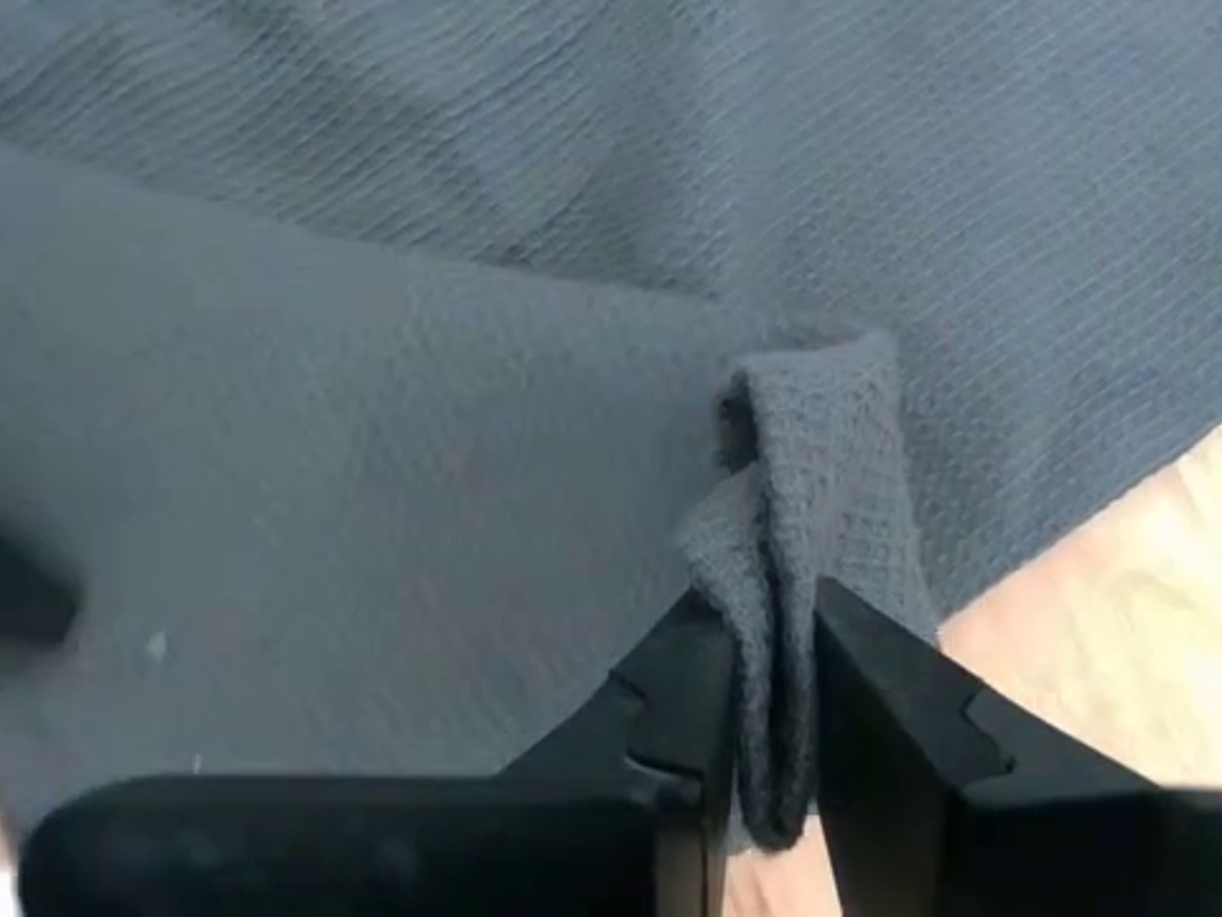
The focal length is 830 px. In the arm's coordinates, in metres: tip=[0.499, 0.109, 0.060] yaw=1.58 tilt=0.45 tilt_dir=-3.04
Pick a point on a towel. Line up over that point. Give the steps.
Towel: at (805, 485)
Spot straight below the gripper: (757, 585)
Gap right in the image ≈ 0.005 m
Gap up in the image ≈ 0.017 m
Image right, in the arm's axes = (cos(yaw), sin(yaw)) = (cos(1.58), sin(1.58)) = (-0.009, 1.000)
Image up, in the arm's axes = (-sin(yaw), cos(yaw)) = (-1.000, -0.009)
Move = gap right * image right + gap up * image up = 0.005 * (-0.009, 1.000) + 0.017 * (-1.000, -0.009) = (-0.017, 0.005) m
Goal = tip + move = (0.499, 0.109) + (-0.017, 0.005) = (0.482, 0.114) m
Length of the move = sqrt((-0.017)^2 + 0.005^2) = 0.018 m
Lined up to begin with (within 0.02 m)? 0.018 < 0.02, so yes
